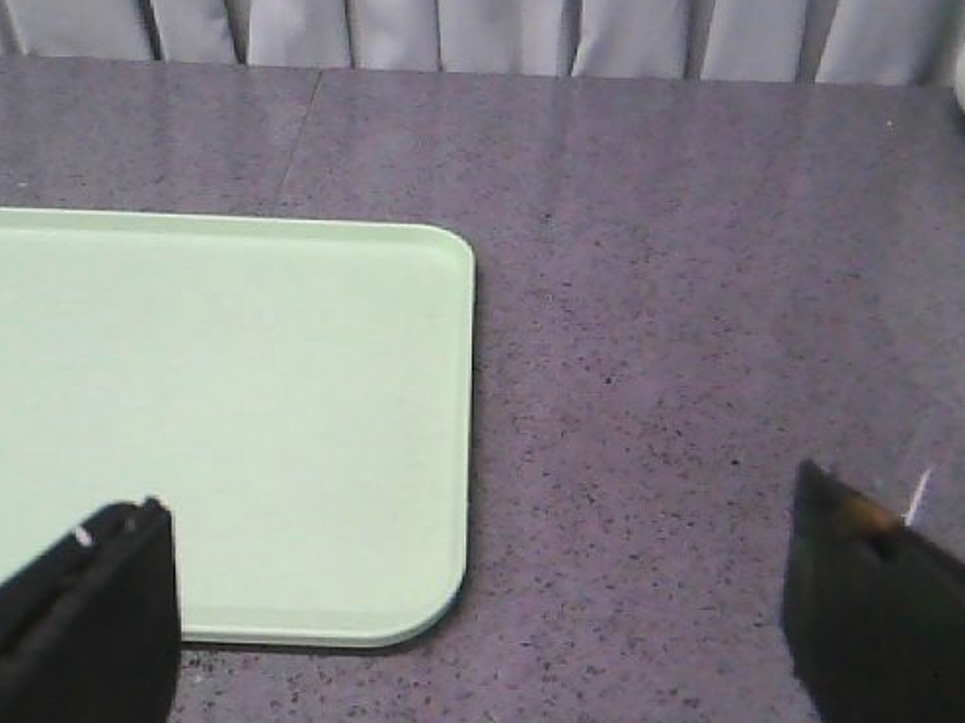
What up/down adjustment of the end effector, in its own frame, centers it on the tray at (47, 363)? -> 11.3 cm down
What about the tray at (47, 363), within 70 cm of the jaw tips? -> Yep
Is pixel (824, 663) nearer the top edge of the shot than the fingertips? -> Nope
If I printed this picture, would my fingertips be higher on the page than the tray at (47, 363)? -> Nope
